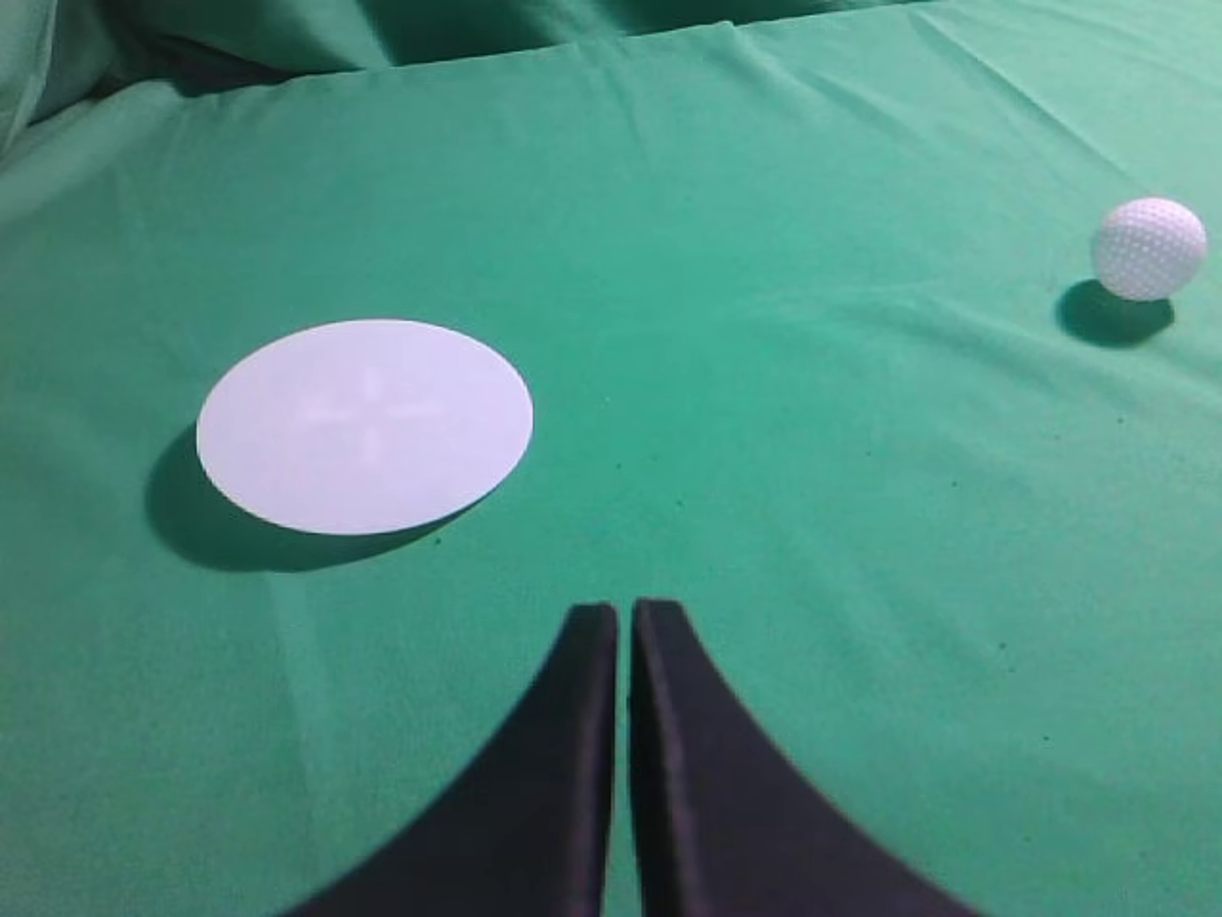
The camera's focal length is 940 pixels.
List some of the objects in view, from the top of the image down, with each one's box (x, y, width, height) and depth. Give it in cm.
- white golf ball: [1092, 199, 115, 103]; 35.9 cm
- white round plate: [197, 319, 336, 216]; 34.3 cm

